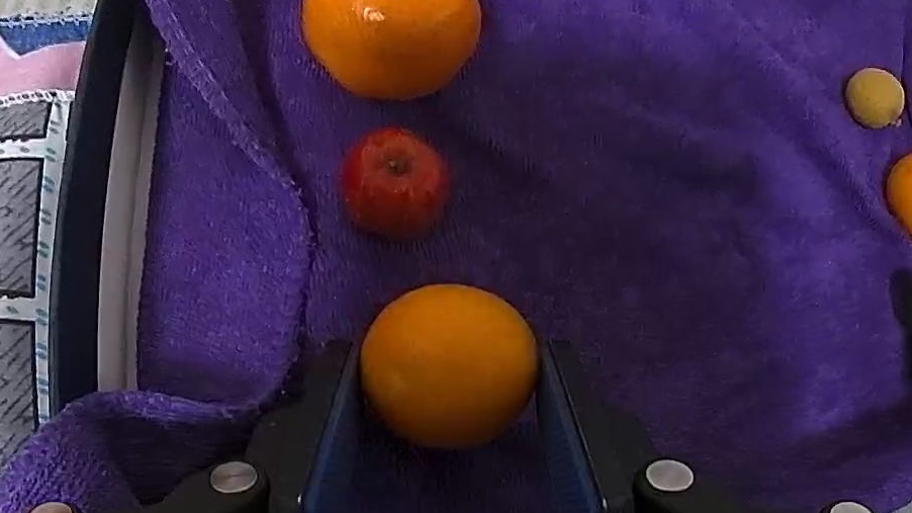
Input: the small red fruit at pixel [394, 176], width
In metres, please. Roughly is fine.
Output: Approx. 0.02 m
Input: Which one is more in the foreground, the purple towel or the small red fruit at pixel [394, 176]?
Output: The small red fruit
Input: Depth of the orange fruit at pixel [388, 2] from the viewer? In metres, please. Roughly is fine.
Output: Approx. 0.13 m
